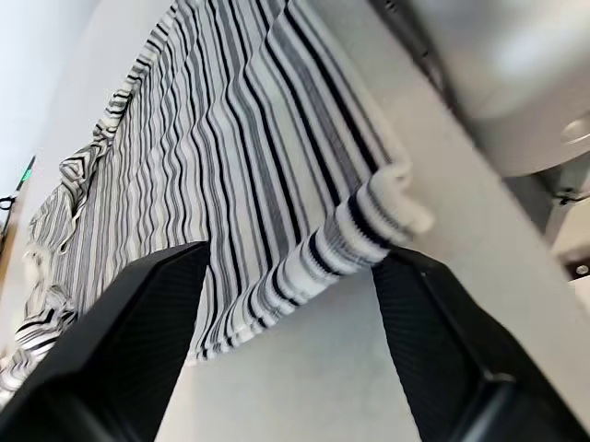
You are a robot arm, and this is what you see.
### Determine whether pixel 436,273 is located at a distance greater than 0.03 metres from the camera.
Yes

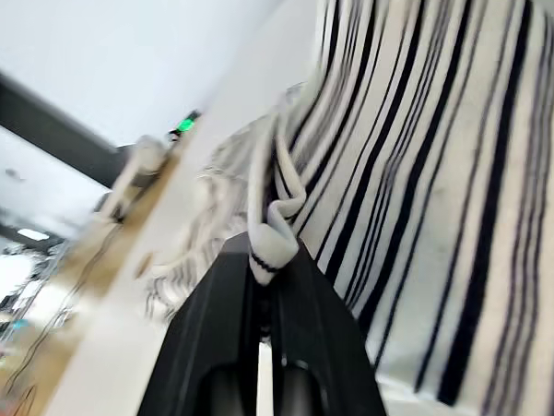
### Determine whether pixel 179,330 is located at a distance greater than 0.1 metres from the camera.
No

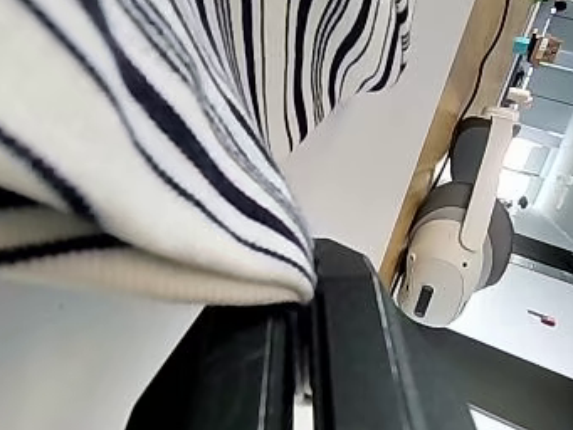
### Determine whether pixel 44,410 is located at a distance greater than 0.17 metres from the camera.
No

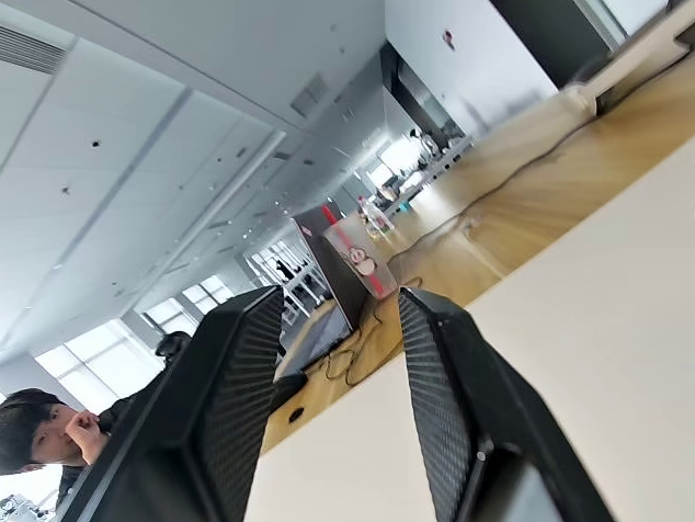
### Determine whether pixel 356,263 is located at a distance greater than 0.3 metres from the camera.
Yes

